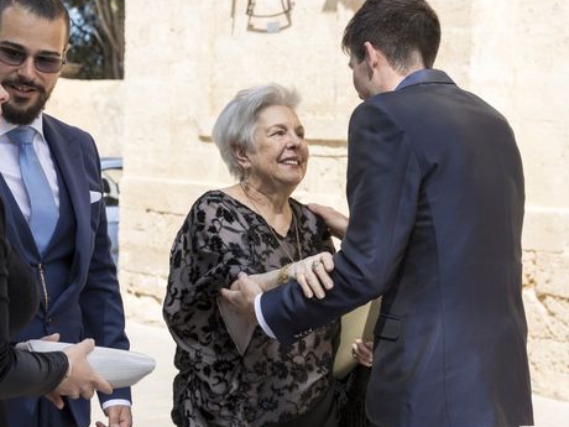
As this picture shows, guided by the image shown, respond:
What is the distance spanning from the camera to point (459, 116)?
2900 mm

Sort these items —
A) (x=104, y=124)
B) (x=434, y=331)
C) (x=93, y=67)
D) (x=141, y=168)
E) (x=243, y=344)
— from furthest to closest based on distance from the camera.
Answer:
(x=93, y=67) → (x=104, y=124) → (x=141, y=168) → (x=243, y=344) → (x=434, y=331)

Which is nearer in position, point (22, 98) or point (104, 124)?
point (22, 98)

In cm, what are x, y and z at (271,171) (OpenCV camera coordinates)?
(-4, -13, 366)

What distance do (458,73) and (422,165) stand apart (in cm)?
458

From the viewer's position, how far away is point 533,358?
280 inches

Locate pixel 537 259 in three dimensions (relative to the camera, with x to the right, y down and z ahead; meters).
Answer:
(1.46, 0.26, 7.07)

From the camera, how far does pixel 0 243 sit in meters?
2.21

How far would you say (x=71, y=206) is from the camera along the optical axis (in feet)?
10.0

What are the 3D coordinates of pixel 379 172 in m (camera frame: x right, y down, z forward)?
(0.22, -0.09, 2.82)

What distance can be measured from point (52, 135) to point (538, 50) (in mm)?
4664

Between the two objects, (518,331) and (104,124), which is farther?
(104,124)

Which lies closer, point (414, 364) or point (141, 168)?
point (414, 364)

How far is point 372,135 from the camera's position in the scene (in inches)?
113

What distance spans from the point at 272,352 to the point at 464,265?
2.79 feet

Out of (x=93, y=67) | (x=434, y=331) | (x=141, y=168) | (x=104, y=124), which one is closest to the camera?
(x=434, y=331)

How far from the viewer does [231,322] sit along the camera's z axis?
3.47 metres

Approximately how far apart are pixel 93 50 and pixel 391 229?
2373cm

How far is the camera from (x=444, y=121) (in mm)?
2871

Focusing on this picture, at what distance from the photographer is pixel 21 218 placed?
2.93 m

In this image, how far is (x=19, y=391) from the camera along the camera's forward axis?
2.27 m

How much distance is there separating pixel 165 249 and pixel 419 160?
23.7 feet

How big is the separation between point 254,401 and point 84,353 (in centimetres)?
107
